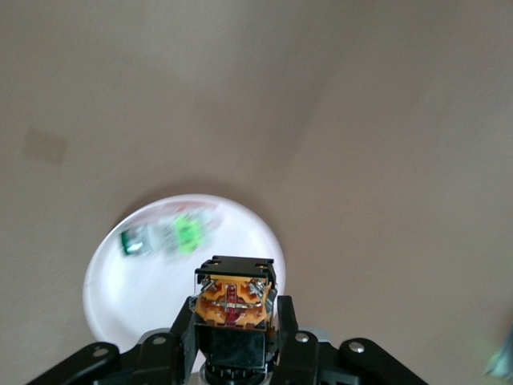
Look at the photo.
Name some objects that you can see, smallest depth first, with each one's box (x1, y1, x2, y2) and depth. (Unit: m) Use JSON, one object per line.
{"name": "clear plastic bottle", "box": [120, 209, 220, 256], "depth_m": 0.270}
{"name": "white plate", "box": [83, 194, 285, 353], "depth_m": 0.300}

